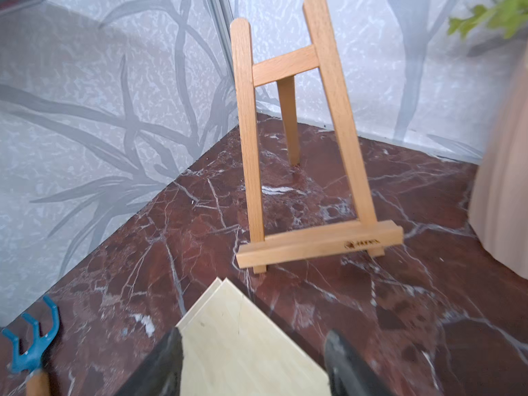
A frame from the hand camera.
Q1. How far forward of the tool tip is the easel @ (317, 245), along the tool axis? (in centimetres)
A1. about 16.2 cm

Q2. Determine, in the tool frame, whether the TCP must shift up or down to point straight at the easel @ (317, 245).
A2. down

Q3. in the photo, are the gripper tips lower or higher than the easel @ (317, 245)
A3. lower

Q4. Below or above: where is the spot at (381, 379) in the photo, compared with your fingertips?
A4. below

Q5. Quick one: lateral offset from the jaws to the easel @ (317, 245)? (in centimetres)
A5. 7.6 cm to the right

